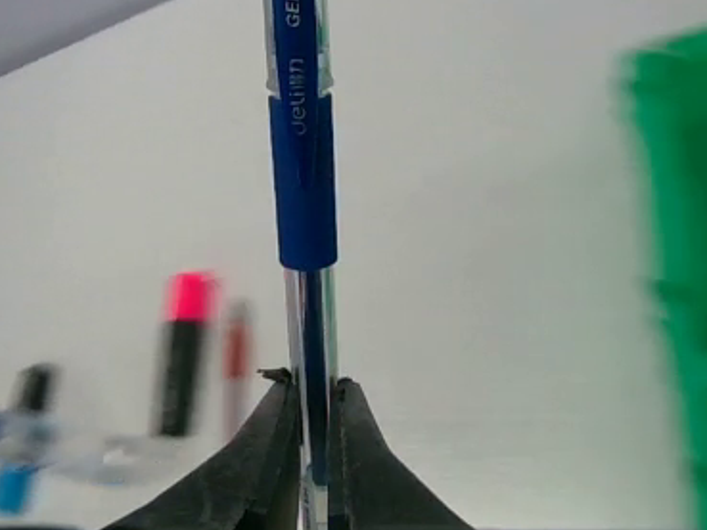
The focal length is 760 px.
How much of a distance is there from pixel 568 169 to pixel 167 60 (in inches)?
13.58

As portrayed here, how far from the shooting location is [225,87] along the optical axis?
0.543 m

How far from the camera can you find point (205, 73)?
559 millimetres

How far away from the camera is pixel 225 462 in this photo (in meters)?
0.100

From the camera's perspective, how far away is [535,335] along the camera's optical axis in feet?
1.171

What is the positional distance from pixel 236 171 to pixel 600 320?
0.264m

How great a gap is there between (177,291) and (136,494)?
127 millimetres

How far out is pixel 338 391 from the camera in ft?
0.445

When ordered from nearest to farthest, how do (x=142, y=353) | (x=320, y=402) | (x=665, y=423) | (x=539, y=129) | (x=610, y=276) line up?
(x=320, y=402)
(x=665, y=423)
(x=610, y=276)
(x=539, y=129)
(x=142, y=353)

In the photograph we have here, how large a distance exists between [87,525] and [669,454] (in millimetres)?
338

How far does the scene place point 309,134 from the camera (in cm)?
12.1

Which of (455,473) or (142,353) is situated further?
(142,353)

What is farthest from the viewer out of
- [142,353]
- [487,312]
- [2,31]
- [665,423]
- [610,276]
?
[2,31]

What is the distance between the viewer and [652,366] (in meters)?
0.325

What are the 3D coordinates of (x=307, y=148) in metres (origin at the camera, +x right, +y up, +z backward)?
(-0.007, 0.019, -0.122)

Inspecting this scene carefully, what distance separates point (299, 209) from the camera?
0.416ft

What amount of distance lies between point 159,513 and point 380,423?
0.998 ft

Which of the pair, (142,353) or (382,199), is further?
(142,353)

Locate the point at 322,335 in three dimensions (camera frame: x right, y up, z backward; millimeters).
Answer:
(-6, -13, -138)

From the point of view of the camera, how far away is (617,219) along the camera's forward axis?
1.179 feet

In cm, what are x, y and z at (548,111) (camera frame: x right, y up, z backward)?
(10.3, 8.0, -40.1)

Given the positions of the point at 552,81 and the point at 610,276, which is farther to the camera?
the point at 552,81

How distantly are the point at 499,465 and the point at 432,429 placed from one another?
0.039 meters
